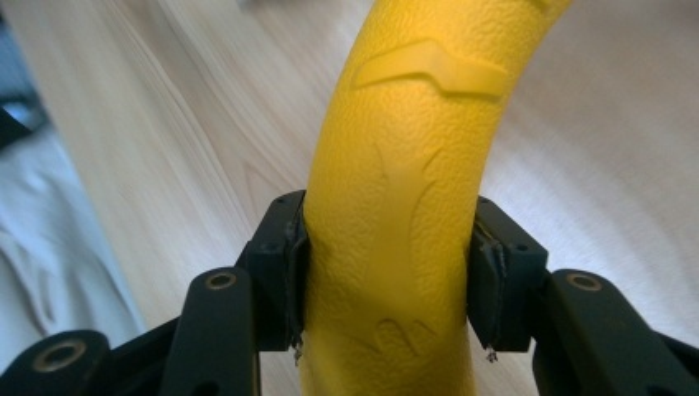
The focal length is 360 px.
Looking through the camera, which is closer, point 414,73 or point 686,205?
point 414,73

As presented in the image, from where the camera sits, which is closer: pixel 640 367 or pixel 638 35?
pixel 640 367

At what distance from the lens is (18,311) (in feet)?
0.784

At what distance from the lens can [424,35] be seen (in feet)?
0.205

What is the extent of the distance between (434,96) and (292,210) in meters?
0.045

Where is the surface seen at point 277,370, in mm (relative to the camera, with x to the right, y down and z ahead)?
(-36, 86, 178)

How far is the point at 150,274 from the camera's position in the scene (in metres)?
0.208

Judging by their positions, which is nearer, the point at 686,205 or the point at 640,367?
the point at 640,367

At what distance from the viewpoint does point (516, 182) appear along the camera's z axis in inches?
6.52

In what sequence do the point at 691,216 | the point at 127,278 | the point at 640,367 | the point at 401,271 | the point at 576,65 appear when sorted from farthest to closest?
the point at 127,278 > the point at 576,65 > the point at 691,216 > the point at 401,271 > the point at 640,367

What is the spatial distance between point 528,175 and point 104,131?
257mm

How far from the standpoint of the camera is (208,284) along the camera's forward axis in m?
0.068

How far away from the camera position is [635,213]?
152mm

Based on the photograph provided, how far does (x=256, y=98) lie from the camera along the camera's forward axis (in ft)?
0.689

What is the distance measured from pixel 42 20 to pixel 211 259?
0.787 ft

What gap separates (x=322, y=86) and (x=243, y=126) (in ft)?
0.170

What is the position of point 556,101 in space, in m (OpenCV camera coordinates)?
(0.097, -0.045, 0.167)

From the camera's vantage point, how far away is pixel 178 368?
0.162ft

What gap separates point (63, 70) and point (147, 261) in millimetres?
162

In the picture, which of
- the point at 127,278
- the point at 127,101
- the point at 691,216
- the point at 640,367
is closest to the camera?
the point at 640,367

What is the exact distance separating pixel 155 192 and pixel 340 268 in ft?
0.605

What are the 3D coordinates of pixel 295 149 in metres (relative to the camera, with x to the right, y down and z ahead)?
(-0.029, -0.027, 0.198)

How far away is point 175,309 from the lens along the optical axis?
0.655ft
